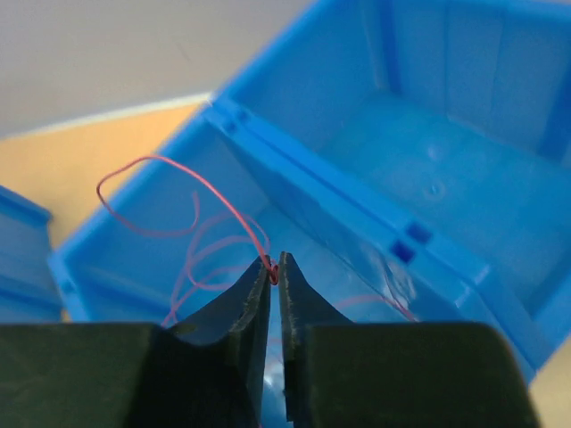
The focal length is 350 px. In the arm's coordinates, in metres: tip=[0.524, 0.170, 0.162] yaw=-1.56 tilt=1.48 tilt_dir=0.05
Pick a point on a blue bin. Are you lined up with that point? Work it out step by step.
Blue bin: at (28, 292)
Spot straight below the gripper: (346, 337)
Error right in the picture: about -0.288 m
Error up in the picture: about 0.059 m
Picture right, in the arm's axes = (cos(yaw), sin(yaw)) = (cos(-1.56), sin(-1.56)) = (0.011, -1.000)
Picture up, in the arm's axes = (-sin(yaw), cos(yaw)) = (1.000, 0.011)
Move = error right * picture right + error up * picture up = -0.288 * (0.011, -1.000) + 0.059 * (1.000, 0.011) = (0.056, 0.289) m
Goal = tip + move = (0.524, 0.170) + (0.056, 0.289) = (0.580, 0.459) m
Distance to move = sqrt(0.056^2 + 0.289^2) = 0.294 m
Lined up (within 0.02 m)? 0.294 >= 0.02, so no
